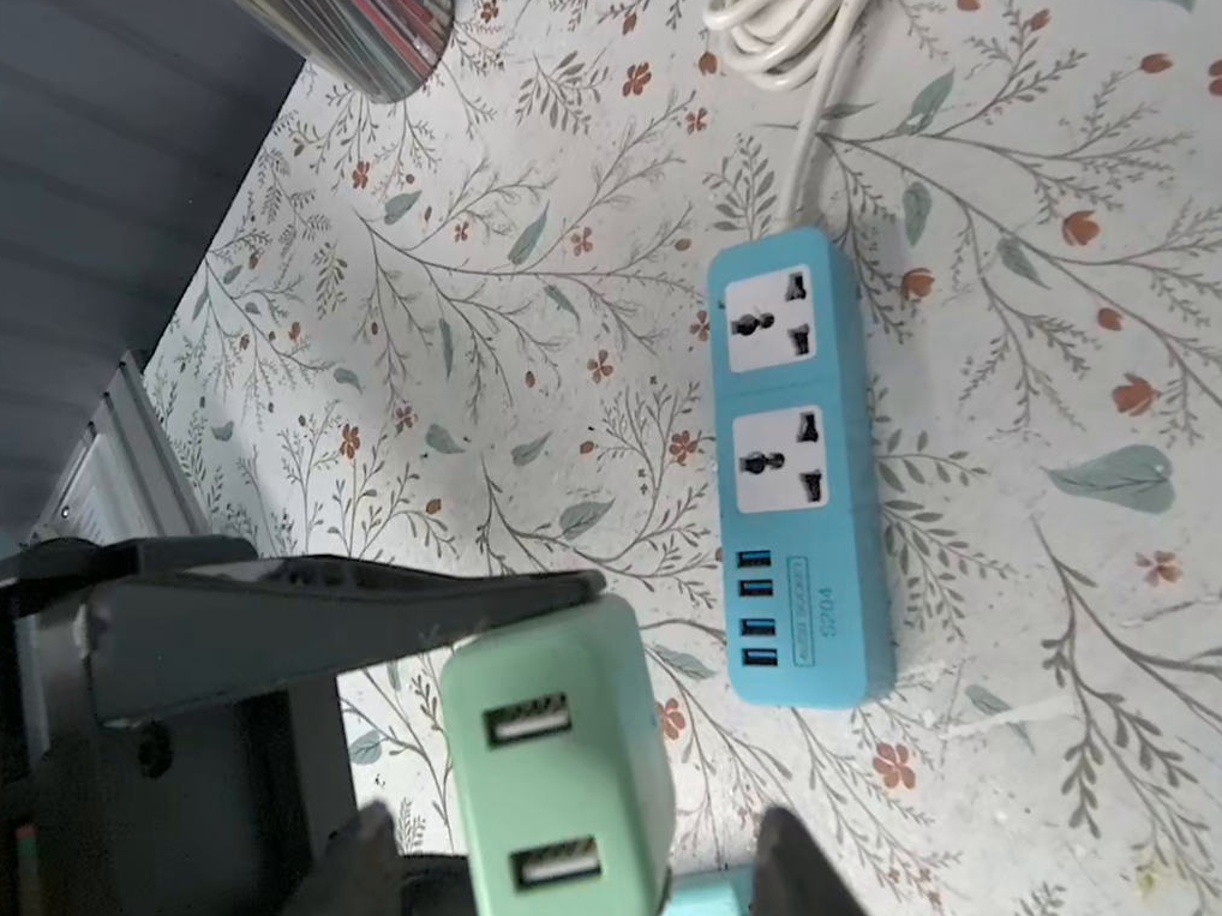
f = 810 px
Q: For a time-of-flight sensor at the lens, would the blue power strip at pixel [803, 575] or the plug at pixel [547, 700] return its echo later? Answer the blue power strip or the plug.
A: the blue power strip
Q: Suppose someone insists the plug is not farther from the camera than the blue power strip. Are they right or wrong?
A: right
Q: In the camera view, does sliding the blue power strip toward the plug mean moving it right or left?
A: left
Q: Would the blue power strip have to shift left in the image to move horizontally toward the plug?
A: yes
